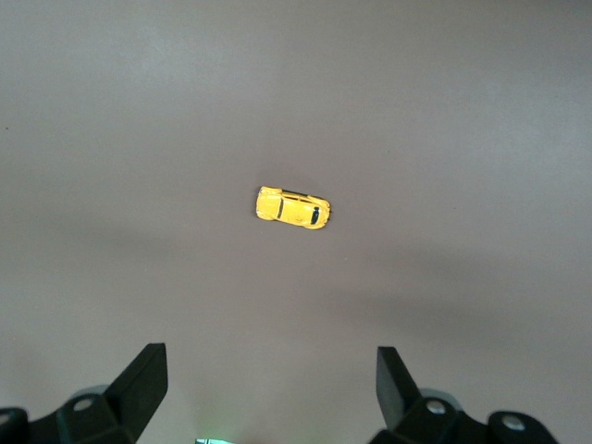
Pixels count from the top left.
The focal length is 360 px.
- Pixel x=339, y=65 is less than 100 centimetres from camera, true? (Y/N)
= Y
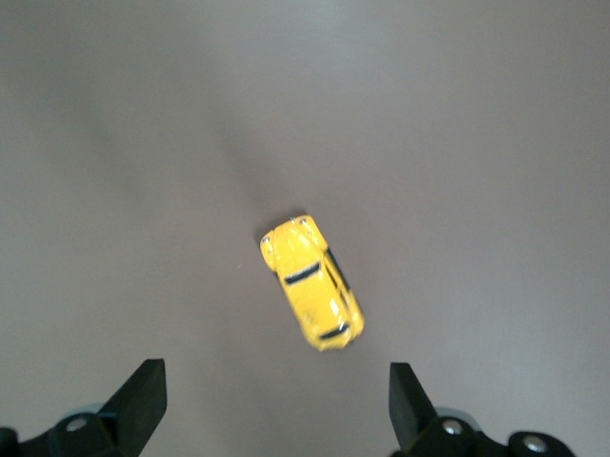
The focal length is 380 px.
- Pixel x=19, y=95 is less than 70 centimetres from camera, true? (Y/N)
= Y
